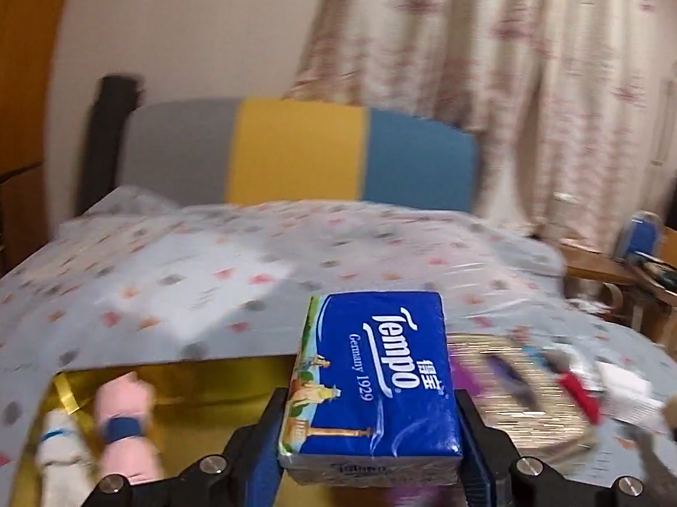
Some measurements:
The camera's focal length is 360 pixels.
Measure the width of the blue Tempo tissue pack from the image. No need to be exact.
0.05 m

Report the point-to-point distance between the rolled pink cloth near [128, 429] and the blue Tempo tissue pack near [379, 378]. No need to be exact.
0.25 m

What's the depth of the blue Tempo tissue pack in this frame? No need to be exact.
0.10 m

